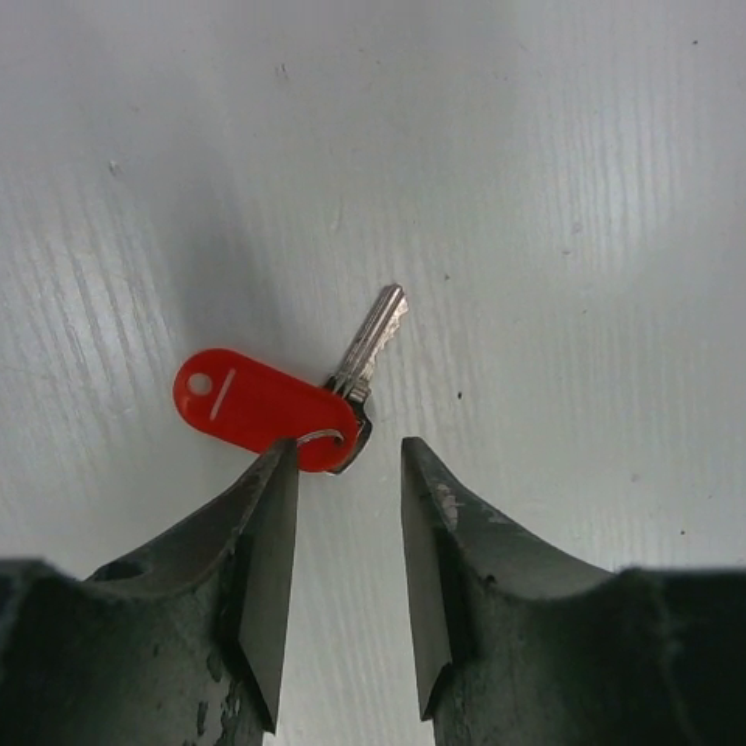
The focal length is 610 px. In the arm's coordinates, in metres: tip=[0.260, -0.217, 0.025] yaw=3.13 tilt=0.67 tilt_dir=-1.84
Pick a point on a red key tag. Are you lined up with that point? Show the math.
Red key tag: pixel (230, 397)
Spot straight below the gripper: (339, 437)
Gap right in the image ≈ -0.027 m
Gap up in the image ≈ 0.013 m
Image right, in the arm's axes = (cos(yaw), sin(yaw)) = (cos(3.13), sin(3.13)) = (-1.000, 0.012)
Image up, in the arm's axes = (-sin(yaw), cos(yaw)) = (-0.012, -1.000)
Move = gap right × image right + gap up × image up = -0.027 × (-1.000, 0.012) + 0.013 × (-0.012, -1.000) = (0.027, -0.013) m
New position = tip + move = (0.260, -0.217) + (0.027, -0.013) = (0.287, -0.230) m
Length of the move = √(0.027² + (-0.013)²) = 0.030 m
Lined up (within 0.02 m)? 0.030 ≥ 0.02, so no
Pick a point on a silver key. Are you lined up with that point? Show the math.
Silver key: pixel (348, 381)
Spot straight below the gripper: (339, 437)
Gap right in the image ≈ 0.003 m
Gap up in the image ≈ 0.014 m
Image right, in the arm's axes = (cos(yaw), sin(yaw)) = (cos(3.13), sin(3.13)) = (-1.000, 0.012)
Image up, in the arm's axes = (-sin(yaw), cos(yaw)) = (-0.012, -1.000)
Move = gap right × image right + gap up × image up = 0.003 × (-1.000, 0.012) + 0.014 × (-0.012, -1.000) = (-0.003, -0.014) m
New position = tip + move = (0.260, -0.217) + (-0.003, -0.014) = (0.257, -0.231) m
Length of the move = √((-0.003)² + (-0.014)²) = 0.014 m
Lined up (within 0.02 m)? 0.014 < 0.02, so yes
